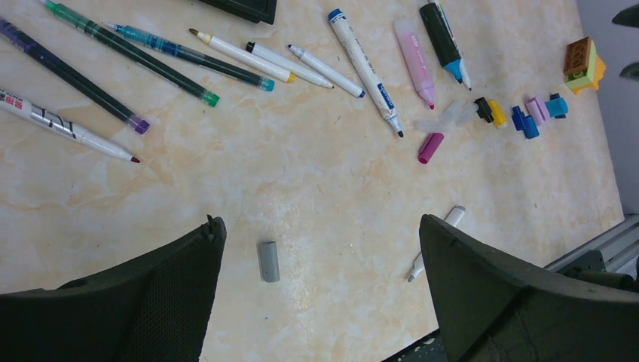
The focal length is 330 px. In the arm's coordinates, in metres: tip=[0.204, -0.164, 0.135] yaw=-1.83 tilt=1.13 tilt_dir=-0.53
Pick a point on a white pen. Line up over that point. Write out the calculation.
White pen: at (356, 90)
Spot straight below the gripper: (247, 231)
Offset right in the picture ~ 0.096 m
Offset up in the picture ~ 0.135 m
Picture right, in the arm's axes = (cos(yaw), sin(yaw)) = (cos(-1.83), sin(-1.83)) = (-0.256, -0.967)
Picture up, in the arm's axes = (-sin(yaw), cos(yaw)) = (0.967, -0.256)
Move = offset right * picture right + offset up * picture up = 0.096 * (-0.256, -0.967) + 0.135 * (0.967, -0.256) = (0.106, -0.127) m
New position = tip + move = (0.204, -0.164) + (0.106, -0.127) = (0.310, -0.291) m
Length of the move = sqrt(0.106**2 + (-0.127)**2) = 0.165 m
Already lined up (within 0.02 m)? 0.165 >= 0.02, so no
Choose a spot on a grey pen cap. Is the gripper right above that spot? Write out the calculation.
Grey pen cap: at (267, 248)
Spot straight below the gripper: (247, 231)
Offset right in the picture ~ 0.015 m
Offset up in the picture ~ -0.013 m
Picture right, in the arm's axes = (cos(yaw), sin(yaw)) = (cos(-1.83), sin(-1.83)) = (-0.256, -0.967)
Picture up, in the arm's axes = (-sin(yaw), cos(yaw)) = (0.967, -0.256)
Move = offset right * picture right + offset up * picture up = 0.015 * (-0.256, -0.967) + (-0.013) * (0.967, -0.256) = (-0.016, -0.011) m
New position = tip + move = (0.204, -0.164) + (-0.016, -0.011) = (0.188, -0.175) m
Length of the move = sqrt((-0.016)**2 + (-0.011)**2) = 0.019 m
Lined up (within 0.02 m)? 0.019 < 0.02, so yes
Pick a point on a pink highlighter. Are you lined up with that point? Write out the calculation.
Pink highlighter: at (405, 26)
Spot straight below the gripper: (247, 231)
Offset right in the picture ~ 0.159 m
Offset up in the picture ~ 0.225 m
Picture right, in the arm's axes = (cos(yaw), sin(yaw)) = (cos(-1.83), sin(-1.83)) = (-0.256, -0.967)
Picture up, in the arm's axes = (-sin(yaw), cos(yaw)) = (0.967, -0.256)
Move = offset right * picture right + offset up * picture up = 0.159 * (-0.256, -0.967) + 0.225 * (0.967, -0.256) = (0.177, -0.211) m
New position = tip + move = (0.204, -0.164) + (0.177, -0.211) = (0.381, -0.375) m
Length of the move = sqrt(0.177**2 + (-0.211)**2) = 0.275 m
Lined up (within 0.02 m)? 0.275 >= 0.02, so no
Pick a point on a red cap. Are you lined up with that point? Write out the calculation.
Red cap: at (435, 137)
Spot straight below the gripper: (247, 231)
Offset right in the picture ~ 0.201 m
Offset up in the picture ~ 0.106 m
Picture right, in the arm's axes = (cos(yaw), sin(yaw)) = (cos(-1.83), sin(-1.83)) = (-0.256, -0.967)
Picture up, in the arm's axes = (-sin(yaw), cos(yaw)) = (0.967, -0.256)
Move = offset right * picture right + offset up * picture up = 0.201 * (-0.256, -0.967) + 0.106 * (0.967, -0.256) = (0.051, -0.222) m
New position = tip + move = (0.204, -0.164) + (0.051, -0.222) = (0.255, -0.386) m
Length of the move = sqrt(0.051**2 + (-0.222)**2) = 0.228 m
Lined up (within 0.02 m)? 0.228 >= 0.02, so no
